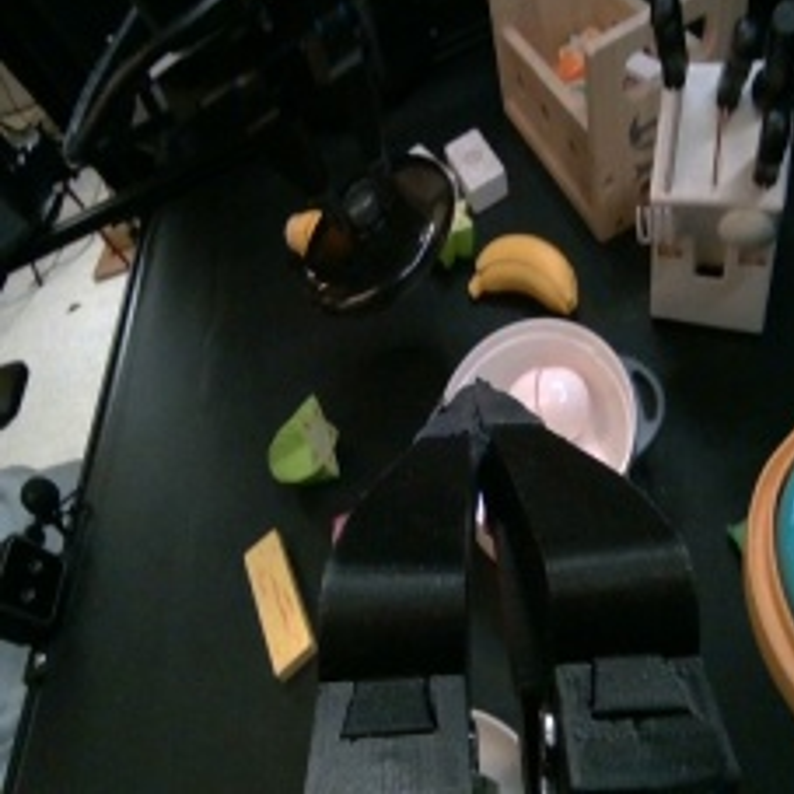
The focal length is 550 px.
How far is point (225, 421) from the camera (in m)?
0.451
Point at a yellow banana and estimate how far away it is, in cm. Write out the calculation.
Location: (533, 267)
Edges: (478, 260), (574, 279)
Size in pixels = √((574 - 478)² + (279 - 260)²) = 98 px
True size ≈ 7.6 cm
Depth = focal length · true size / size in pixels = 550 · 7.6 / 98 = 42.7 cm
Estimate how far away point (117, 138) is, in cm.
76.4
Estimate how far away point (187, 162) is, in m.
0.667
